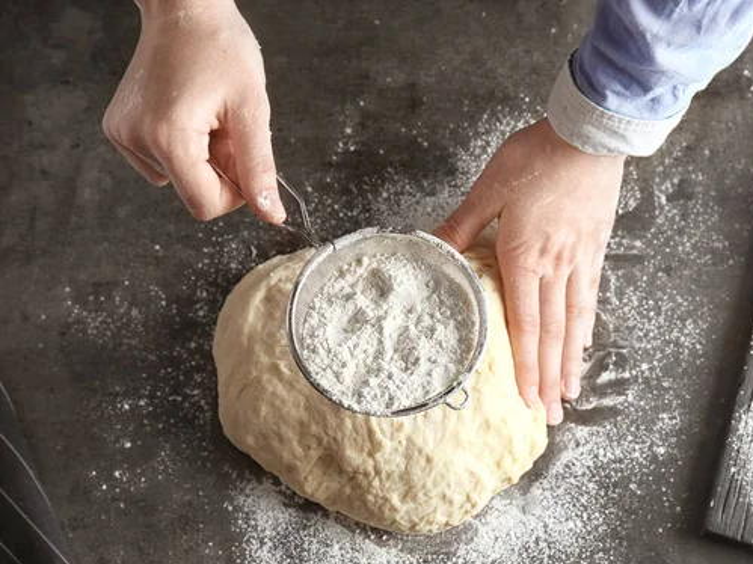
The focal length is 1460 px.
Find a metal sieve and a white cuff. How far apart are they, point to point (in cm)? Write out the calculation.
Metal sieve: pixel (364, 248), depth ≈ 80.1 cm
White cuff: pixel (601, 122), depth ≈ 81.0 cm
Gap across the image ≈ 14.8 cm
Depth gap = 81.0 - 80.1 = 0.9 cm
Straight-line distance = √(gap across the image² + depth gap²) = √(14.8² + 0.9²) = 14.8 cm
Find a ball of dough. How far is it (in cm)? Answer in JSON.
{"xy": [365, 447], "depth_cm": 83.4}
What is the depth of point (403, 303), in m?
0.782
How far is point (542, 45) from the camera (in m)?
0.975
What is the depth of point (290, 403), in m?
0.842
